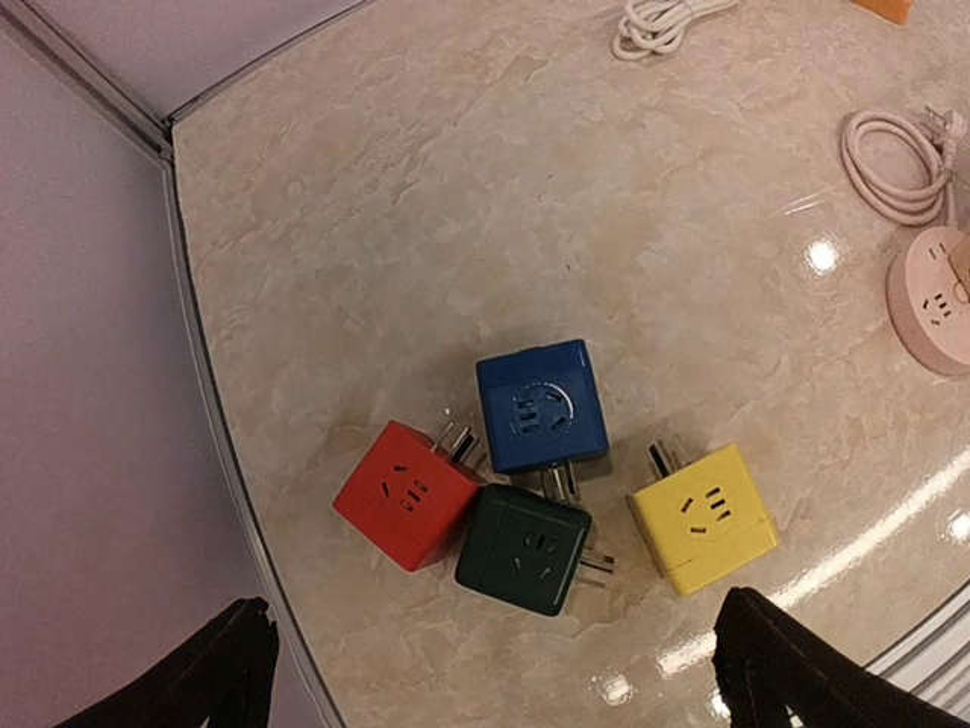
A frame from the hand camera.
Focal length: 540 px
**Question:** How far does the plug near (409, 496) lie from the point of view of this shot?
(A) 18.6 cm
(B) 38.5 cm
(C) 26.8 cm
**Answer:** C

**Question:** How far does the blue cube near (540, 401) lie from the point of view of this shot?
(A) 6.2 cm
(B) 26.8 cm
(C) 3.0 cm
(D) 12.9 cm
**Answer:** B

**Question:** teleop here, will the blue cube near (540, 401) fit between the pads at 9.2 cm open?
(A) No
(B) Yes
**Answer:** B

